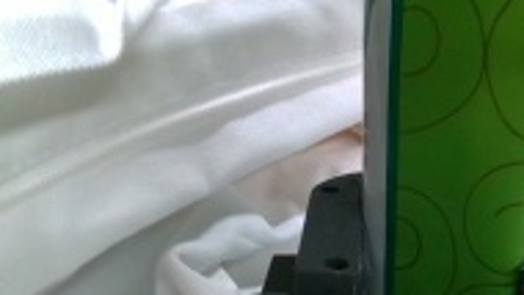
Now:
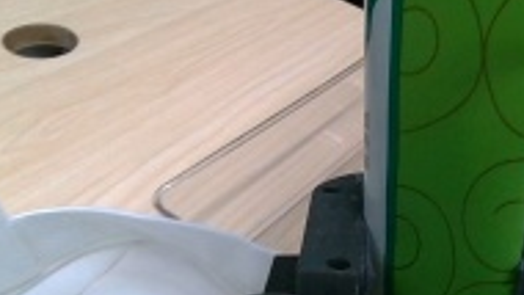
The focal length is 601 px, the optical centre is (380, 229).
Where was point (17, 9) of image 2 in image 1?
out of view
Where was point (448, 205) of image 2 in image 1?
moved
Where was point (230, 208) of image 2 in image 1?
hidden
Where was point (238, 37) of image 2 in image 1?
out of view
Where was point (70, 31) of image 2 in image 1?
out of view
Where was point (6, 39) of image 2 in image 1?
out of view
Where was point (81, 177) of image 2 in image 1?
out of view
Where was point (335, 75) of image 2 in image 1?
out of view
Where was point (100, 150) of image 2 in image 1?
out of view
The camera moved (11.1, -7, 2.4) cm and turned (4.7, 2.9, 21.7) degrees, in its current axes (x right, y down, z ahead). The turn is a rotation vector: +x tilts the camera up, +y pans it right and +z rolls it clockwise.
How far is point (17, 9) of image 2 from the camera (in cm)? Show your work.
Match in image 1: out of view, so can't triangulate
Depth by eye ≈ 45.4 cm
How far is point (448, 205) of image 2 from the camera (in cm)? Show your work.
Match in image 1: it moved, so can't triangulate
Depth by eye ≈ 8.0 cm
